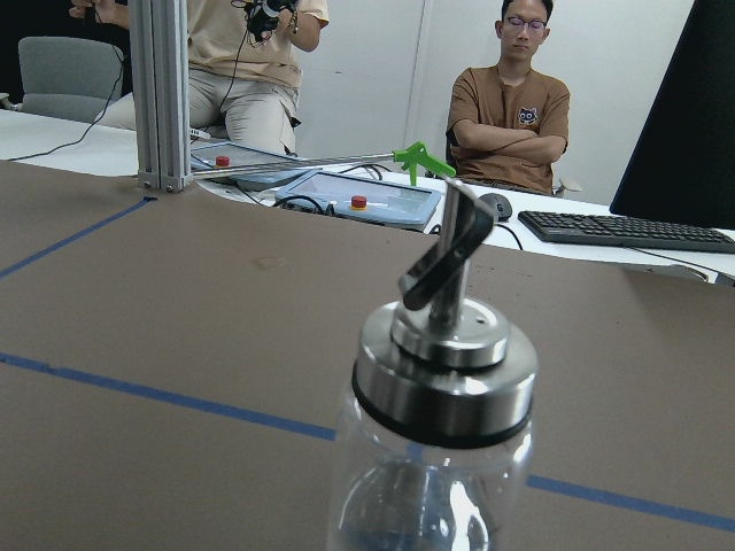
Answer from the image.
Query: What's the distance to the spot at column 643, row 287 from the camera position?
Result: I'd estimate 62.1 centimetres.
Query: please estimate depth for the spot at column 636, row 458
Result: I'd say 35.8 centimetres.
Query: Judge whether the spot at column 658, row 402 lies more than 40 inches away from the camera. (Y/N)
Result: N.
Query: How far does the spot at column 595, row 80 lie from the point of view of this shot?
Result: Approximately 228.9 centimetres.
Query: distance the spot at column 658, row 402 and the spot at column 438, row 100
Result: Approximately 220.8 centimetres.
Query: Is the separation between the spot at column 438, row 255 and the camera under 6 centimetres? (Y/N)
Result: N.
